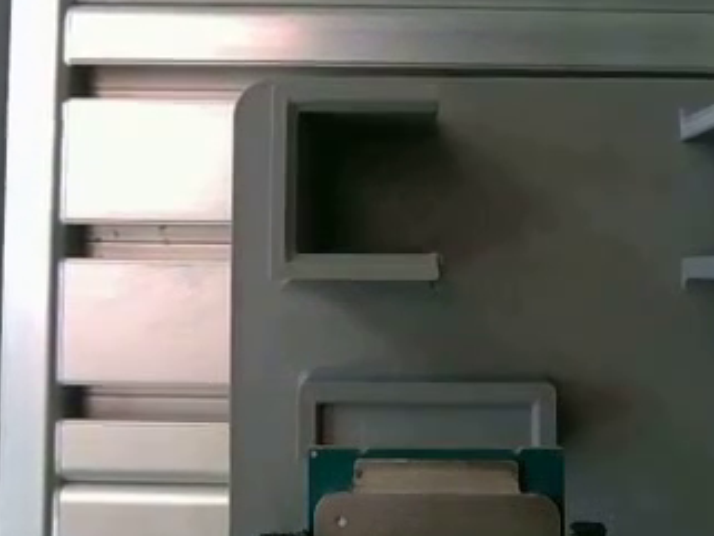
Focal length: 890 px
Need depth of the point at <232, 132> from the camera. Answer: Close to 21.4 centimetres.
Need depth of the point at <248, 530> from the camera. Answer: Close to 21.2 centimetres.
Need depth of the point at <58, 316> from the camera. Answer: Close to 22.2 centimetres.
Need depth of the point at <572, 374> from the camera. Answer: Close to 21.0 centimetres.
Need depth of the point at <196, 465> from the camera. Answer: Close to 22.1 centimetres.
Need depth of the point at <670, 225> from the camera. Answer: Close to 20.9 centimetres.
